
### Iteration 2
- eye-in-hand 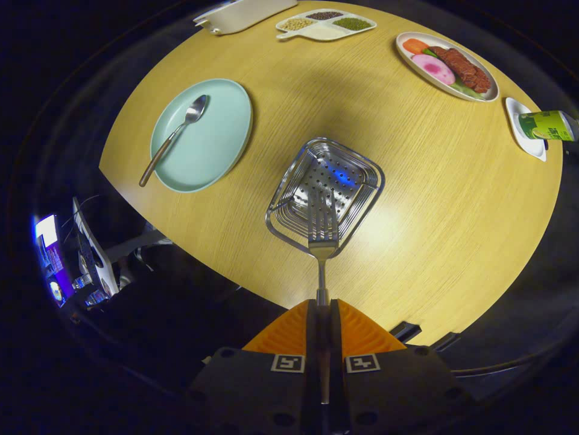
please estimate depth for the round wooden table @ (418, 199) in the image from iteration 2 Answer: 22 cm

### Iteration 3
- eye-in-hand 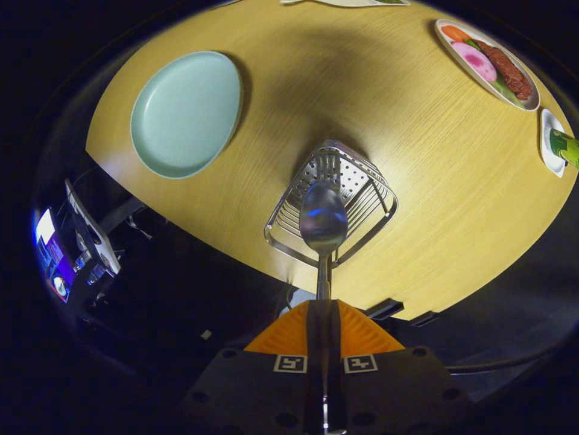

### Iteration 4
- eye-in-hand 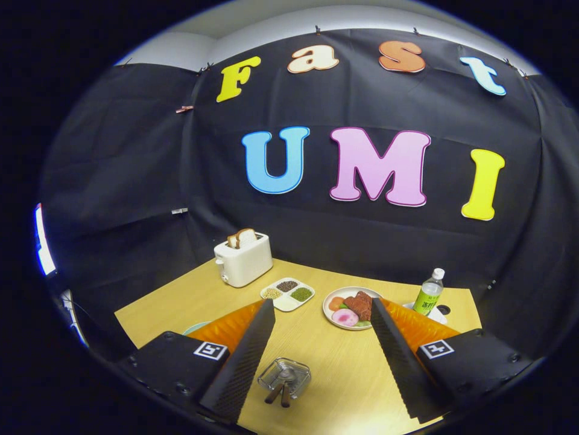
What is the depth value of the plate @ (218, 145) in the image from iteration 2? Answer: 27 cm
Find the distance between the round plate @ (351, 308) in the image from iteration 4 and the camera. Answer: 50 cm
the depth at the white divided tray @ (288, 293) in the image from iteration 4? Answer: 67 cm
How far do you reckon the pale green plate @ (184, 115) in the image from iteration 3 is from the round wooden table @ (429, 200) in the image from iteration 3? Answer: 36 cm
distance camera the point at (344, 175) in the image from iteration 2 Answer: 23 cm
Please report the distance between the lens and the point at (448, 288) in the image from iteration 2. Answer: 23 cm
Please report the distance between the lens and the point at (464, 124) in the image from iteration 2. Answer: 17 cm
